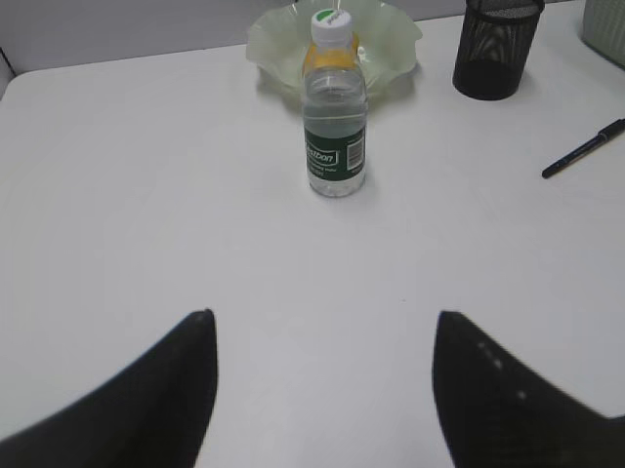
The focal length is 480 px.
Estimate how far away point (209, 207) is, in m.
0.480
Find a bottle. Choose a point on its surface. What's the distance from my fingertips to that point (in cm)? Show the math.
Where the fingertips would meet: pixel (321, 344), depth: about 12.0 cm
Bottle: pixel (334, 117), depth: about 40.8 cm
Forward = object depth - fingertip depth = 40.8 - 12.0 = 28.8 cm
Right of the fingertips: about 1.6 cm
Down from the fingertips: about -11.7 cm
Total distance = sqrt(forward^2 + right^2 + down^2) = sqrt(28.8^2 + 1.6^2 + (-11.7)^2) = 31.1 cm
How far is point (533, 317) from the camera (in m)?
0.385
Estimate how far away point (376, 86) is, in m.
0.549
